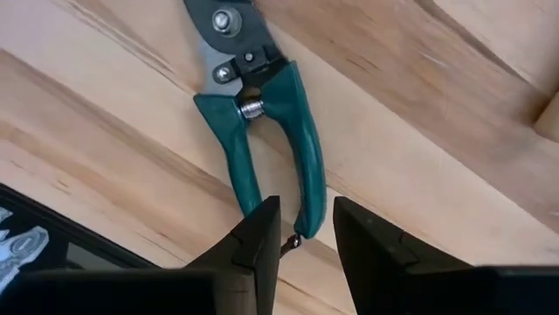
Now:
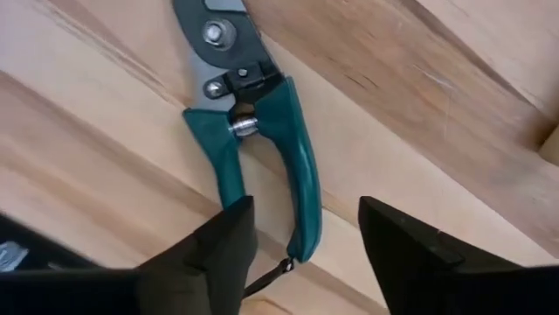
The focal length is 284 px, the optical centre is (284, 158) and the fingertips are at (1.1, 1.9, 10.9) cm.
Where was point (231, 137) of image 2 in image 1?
[239, 121]
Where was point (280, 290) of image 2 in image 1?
[289, 265]
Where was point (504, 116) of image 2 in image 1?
[500, 93]
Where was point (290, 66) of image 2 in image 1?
[293, 51]
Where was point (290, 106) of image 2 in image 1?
[294, 90]
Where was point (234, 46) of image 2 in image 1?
[240, 33]
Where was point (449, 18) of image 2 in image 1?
[444, 1]
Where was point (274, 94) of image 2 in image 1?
[279, 78]
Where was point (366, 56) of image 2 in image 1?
[365, 39]
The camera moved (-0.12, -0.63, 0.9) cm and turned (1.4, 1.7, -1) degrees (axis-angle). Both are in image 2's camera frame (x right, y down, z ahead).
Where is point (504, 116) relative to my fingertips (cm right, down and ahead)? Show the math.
Same point in image 1: (500, 93)
Lens distortion: small
With the camera's turn undone = (500, 93) rotated by (-1.4, -1.7, 1) degrees = (487, 105)
Shift in x = 487 − 504 = -17 px
Pixels from centre = 487 − 284 = 203 px
Depth = (focal length × move right − pixels from centre × move ahead) / shift = (284 × (-0.12) − 203 × 0.9) / (-17) = (-34.08 − 182.7) / (-17) = -216.78 / (-17) = 12.8 cm
Right of the camera ≈ 10.1 cm
Down from the camera ≈ -1.9 cm
From the fingertips = (right, down, depth) − fingertips = (10.1, -1.9, 12.8) − (1.1, 1.9, 10.9) = (9.0, -3.8, 1.9) cm
If I closed now, would that point be between the fingertips? no
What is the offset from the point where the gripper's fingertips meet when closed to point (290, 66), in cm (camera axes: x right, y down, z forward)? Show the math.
Same point in image 1: (293, 51)
Lens distortion: small
With the camera's turn undone = (293, 51) rotated by (-1.4, -1.7, 1) degrees = (286, 59)
Shift in y = 59 − 66 = -7 px, too small to triangulate
Estimated depth ≈ 12.7 cm
Right of the camera = (x − centre x) × depth / focal length = (290 − 284) × 12.7 / 284 = 0.3 cm
Down from the camera = (y − centre y) × depth / focal length = (66 − 158) × 12.7 / 284 = -4.1 cm
From the fingertips = (right, down, depth) − fingertips = (0.3, -4.1, 12.7) − (1.1, 1.9, 10.9) = (-0.8, -6.0, 1.8) cm
If I closed now, would that point be between the fingertips? no
